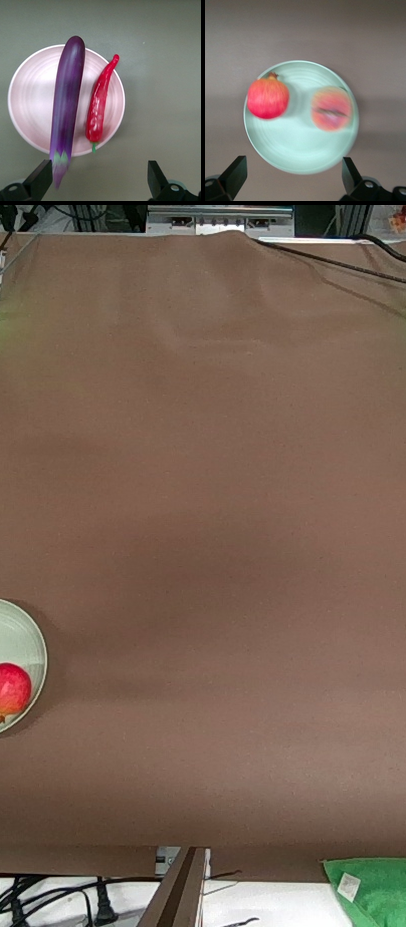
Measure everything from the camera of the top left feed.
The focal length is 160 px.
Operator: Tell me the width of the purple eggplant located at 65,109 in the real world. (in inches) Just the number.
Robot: 1.4
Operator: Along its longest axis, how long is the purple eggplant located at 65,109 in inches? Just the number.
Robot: 9.6
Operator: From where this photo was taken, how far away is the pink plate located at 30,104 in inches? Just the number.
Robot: 11.3
